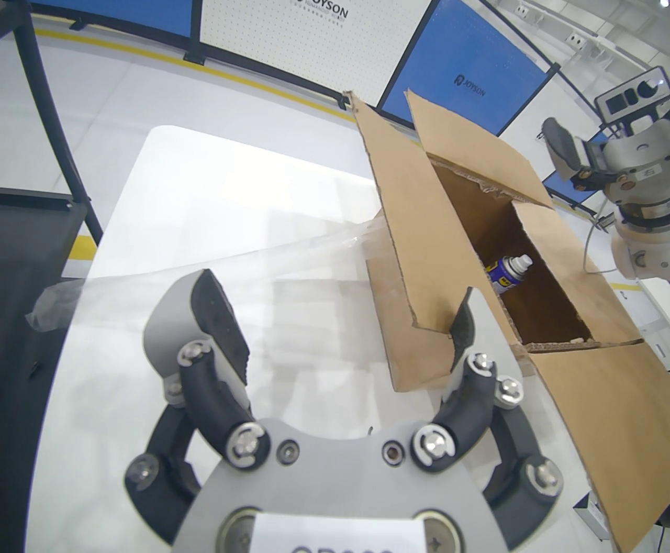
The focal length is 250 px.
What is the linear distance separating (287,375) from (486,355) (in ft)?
0.700

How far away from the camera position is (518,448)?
0.065 meters

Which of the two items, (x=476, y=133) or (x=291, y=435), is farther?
(x=476, y=133)

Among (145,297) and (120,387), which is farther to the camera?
(145,297)

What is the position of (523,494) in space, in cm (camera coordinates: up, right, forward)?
(-5.2, 4.4, 5.5)

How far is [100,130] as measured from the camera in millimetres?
1052

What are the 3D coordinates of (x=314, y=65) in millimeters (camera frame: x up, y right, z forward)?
(1622, -206, 1852)

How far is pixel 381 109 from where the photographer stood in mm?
2216

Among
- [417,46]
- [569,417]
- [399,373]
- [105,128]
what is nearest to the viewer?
[569,417]

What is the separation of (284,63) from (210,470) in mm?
2417

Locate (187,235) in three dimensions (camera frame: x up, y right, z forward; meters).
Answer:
(0.048, -0.181, 0.288)

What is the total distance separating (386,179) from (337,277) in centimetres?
19.1

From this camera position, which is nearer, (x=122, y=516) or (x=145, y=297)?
(x=122, y=516)

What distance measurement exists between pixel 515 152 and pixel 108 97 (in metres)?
1.809

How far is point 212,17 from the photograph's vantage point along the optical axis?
1.504m

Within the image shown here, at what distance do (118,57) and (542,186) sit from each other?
7.419ft

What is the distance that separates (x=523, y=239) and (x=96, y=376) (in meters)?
0.519

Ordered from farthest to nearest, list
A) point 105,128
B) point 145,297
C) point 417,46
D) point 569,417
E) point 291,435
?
1. point 417,46
2. point 105,128
3. point 145,297
4. point 569,417
5. point 291,435

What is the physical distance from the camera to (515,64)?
6.450 feet

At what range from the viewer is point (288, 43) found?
170.4 cm

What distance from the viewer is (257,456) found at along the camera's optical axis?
5.5 centimetres

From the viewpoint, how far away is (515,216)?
37.8cm

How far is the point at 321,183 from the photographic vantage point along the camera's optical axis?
0.445m
